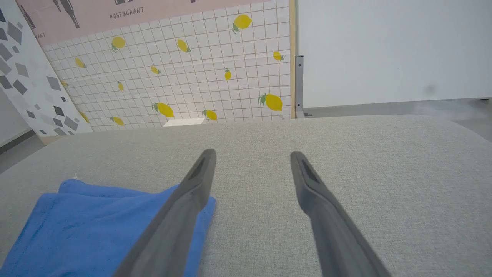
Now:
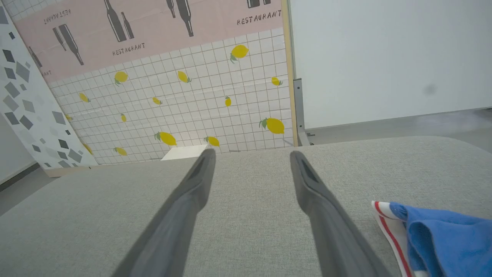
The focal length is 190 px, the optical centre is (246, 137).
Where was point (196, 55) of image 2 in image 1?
[198, 23]
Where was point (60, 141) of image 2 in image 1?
[55, 107]
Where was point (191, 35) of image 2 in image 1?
[193, 1]
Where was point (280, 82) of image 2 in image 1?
[282, 57]
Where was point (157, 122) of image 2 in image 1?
[155, 92]
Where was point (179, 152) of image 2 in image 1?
[177, 124]
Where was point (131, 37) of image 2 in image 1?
[130, 0]
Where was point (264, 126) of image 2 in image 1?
[263, 102]
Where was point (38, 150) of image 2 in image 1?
[33, 116]
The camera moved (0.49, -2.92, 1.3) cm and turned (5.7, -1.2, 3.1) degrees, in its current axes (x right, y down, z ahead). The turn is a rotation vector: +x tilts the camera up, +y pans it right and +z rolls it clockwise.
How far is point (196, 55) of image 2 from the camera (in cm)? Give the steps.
Same point in image 1: (198, 23)
Lens distortion: small
Corrected for the turn = (198, 23) rotated by (-5.7, 1.2, -3.1) degrees = (199, 50)
Parallax in y = 50 - 55 = -5 px, too small to triangulate
Depth by eye: about 82.9 cm
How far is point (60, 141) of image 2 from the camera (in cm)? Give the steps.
Same point in image 1: (55, 107)
Lens distortion: too large to triangulate
Depth by eye: about 117.9 cm
